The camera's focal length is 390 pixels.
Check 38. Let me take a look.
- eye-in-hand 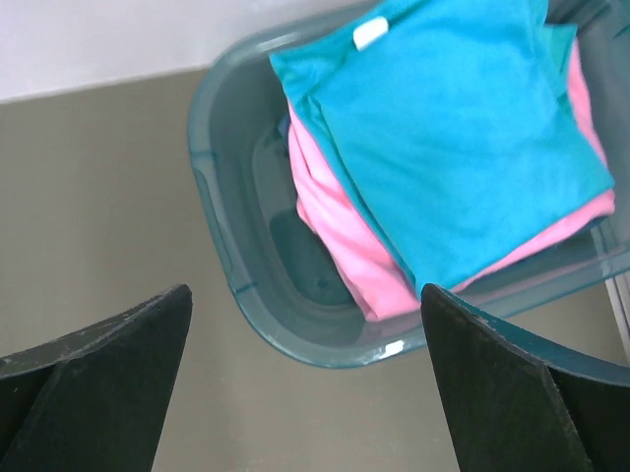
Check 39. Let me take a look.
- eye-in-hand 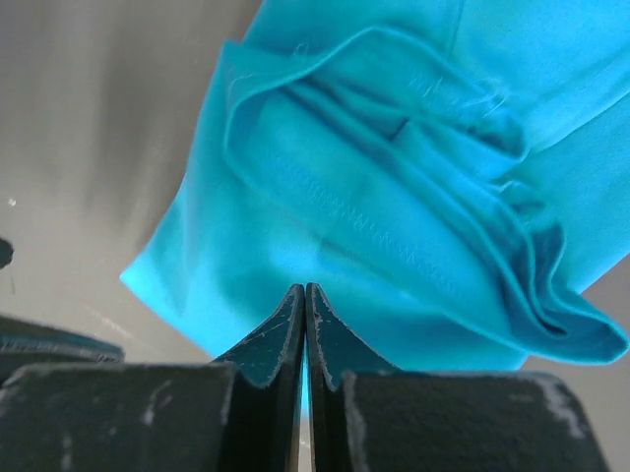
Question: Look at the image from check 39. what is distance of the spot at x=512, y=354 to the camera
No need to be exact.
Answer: 0.18 meters

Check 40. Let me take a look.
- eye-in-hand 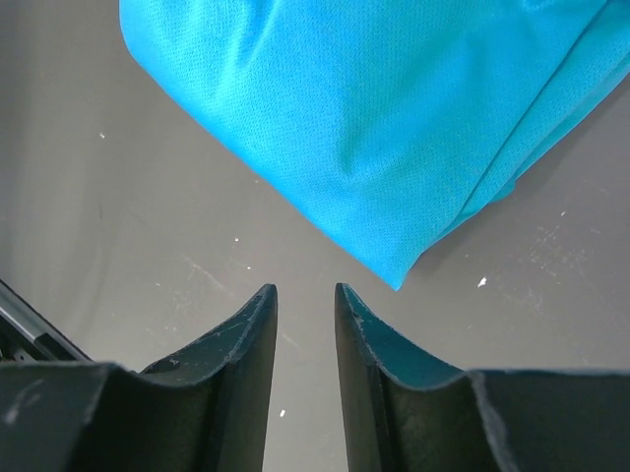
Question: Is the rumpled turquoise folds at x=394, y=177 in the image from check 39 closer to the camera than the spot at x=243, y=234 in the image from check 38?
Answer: yes

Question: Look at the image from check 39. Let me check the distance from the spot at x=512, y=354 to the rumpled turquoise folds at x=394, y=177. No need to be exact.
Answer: 0.10 meters

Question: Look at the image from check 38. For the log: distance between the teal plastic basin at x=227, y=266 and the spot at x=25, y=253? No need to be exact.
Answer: 0.21 meters

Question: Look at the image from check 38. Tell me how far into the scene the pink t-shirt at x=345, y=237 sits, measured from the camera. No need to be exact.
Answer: 0.31 meters

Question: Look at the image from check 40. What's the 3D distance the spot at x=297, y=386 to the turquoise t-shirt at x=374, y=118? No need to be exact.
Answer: 0.21 meters

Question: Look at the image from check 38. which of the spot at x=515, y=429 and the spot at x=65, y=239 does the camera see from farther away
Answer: the spot at x=65, y=239

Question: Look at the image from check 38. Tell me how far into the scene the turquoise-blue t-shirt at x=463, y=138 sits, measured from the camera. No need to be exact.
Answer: 0.29 meters

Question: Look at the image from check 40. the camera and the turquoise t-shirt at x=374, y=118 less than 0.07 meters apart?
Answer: no

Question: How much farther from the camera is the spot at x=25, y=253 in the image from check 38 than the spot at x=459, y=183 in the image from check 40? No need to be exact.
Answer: 0.18 meters

